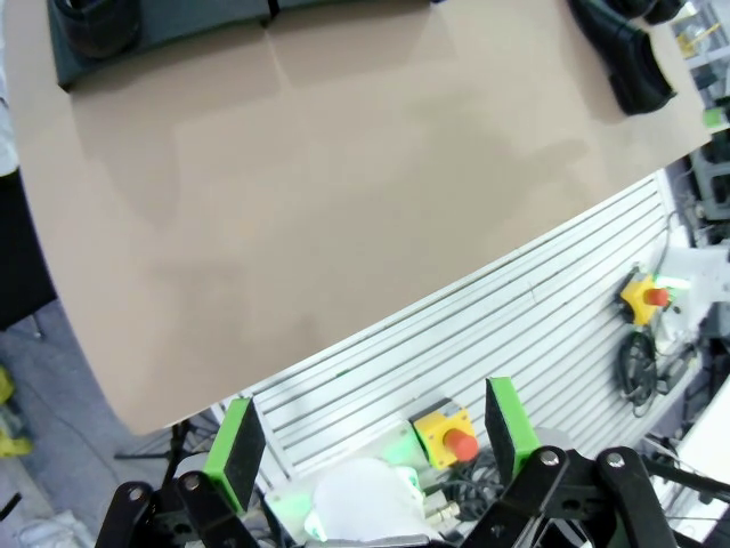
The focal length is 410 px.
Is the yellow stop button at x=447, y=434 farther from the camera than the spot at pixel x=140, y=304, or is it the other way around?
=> the yellow stop button at x=447, y=434
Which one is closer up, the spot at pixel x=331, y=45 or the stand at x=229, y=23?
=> the stand at x=229, y=23
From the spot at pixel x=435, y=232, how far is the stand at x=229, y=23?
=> 30.7 centimeters
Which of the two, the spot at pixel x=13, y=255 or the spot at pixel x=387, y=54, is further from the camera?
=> the spot at pixel x=13, y=255
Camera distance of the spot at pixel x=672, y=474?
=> 46.5 centimeters
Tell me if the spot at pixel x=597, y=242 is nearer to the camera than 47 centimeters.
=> no
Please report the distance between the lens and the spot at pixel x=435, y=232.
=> 45.4 centimeters
